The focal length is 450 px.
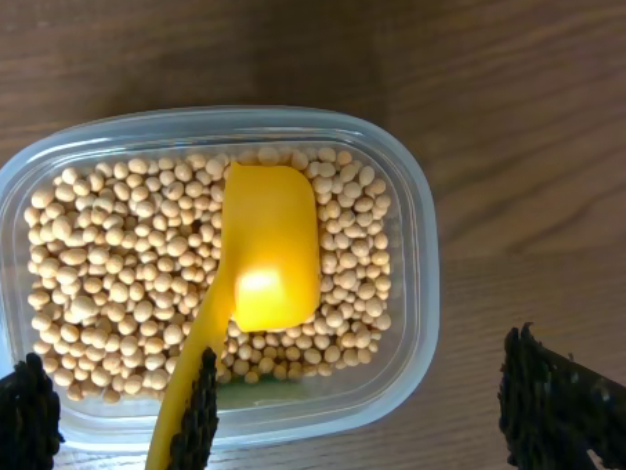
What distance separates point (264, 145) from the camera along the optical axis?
6.23 inches

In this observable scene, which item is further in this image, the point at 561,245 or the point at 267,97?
the point at 561,245

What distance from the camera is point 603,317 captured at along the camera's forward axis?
0.846 ft

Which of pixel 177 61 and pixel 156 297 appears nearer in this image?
pixel 156 297

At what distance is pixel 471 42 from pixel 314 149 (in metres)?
0.122

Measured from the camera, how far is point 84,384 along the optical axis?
15.9 centimetres

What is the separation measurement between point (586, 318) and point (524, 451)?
0.200 metres

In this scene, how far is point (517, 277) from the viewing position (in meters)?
0.247

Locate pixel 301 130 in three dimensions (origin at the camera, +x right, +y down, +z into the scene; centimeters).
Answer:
(-0.4, -3.6, 15.5)

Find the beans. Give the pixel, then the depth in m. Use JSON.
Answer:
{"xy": [105, 289], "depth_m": 0.157}

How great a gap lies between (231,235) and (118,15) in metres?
0.131

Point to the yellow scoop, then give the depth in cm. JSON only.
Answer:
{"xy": [270, 256], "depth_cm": 14.9}

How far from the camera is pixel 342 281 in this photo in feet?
0.576

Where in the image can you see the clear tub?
(415, 303)

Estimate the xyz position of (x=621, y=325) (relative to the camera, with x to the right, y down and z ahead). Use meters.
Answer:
(0.165, 0.049, 0.260)

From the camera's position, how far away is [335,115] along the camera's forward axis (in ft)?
0.501

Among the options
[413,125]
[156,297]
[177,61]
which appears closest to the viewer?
[156,297]

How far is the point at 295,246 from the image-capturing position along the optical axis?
0.500ft

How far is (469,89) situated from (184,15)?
0.471ft

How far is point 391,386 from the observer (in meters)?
0.168
